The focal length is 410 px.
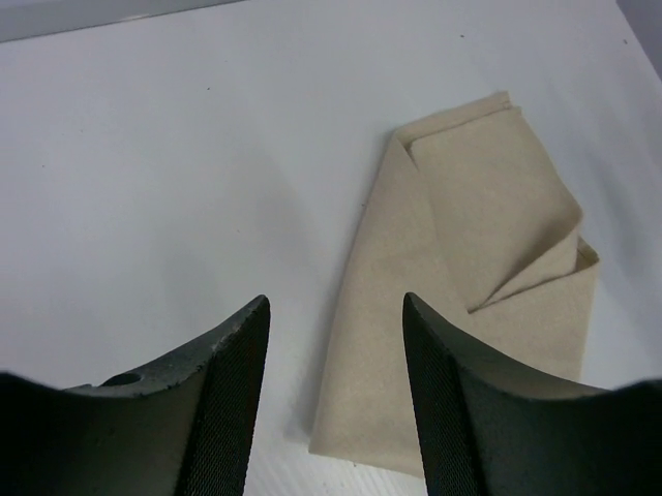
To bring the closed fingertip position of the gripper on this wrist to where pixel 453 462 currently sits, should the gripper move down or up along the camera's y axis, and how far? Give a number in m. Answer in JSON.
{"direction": "down", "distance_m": 0.025}

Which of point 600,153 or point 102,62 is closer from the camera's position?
point 102,62

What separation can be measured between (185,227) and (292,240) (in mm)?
71

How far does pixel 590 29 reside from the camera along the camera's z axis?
1.577 feet

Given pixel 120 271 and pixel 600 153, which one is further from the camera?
pixel 600 153

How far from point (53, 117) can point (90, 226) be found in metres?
0.074

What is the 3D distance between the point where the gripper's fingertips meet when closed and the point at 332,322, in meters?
0.137

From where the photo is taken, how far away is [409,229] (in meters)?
0.317

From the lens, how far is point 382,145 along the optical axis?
332mm

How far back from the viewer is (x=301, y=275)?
0.282 m

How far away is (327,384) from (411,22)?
32.9 centimetres

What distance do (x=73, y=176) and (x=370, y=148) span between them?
0.208 metres

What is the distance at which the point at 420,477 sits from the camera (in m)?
0.277

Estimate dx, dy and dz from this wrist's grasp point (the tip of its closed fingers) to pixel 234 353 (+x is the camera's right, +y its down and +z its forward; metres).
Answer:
(-0.023, 0.006, -0.052)

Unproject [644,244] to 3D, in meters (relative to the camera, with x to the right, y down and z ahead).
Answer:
(0.331, -0.006, 0.430)

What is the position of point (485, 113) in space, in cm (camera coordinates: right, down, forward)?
(14.2, -13.0, 38.4)

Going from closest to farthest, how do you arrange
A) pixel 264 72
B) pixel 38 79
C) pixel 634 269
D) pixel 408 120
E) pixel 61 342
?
1. pixel 61 342
2. pixel 38 79
3. pixel 264 72
4. pixel 408 120
5. pixel 634 269

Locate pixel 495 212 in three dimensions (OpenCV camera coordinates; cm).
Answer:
(14.2, -3.3, 36.0)

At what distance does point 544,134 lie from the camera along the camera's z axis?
40.9 cm

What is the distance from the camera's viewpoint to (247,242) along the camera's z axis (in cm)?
27.3

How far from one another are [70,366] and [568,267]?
376 mm

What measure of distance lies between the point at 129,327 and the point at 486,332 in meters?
0.258

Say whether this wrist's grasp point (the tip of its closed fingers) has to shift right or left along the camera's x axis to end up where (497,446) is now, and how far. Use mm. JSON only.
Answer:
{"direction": "right", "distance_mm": 25}

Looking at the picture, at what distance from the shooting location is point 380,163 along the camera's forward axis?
326mm

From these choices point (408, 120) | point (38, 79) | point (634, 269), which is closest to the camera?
point (38, 79)

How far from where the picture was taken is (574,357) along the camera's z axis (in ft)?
1.117

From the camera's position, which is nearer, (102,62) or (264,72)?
(102,62)
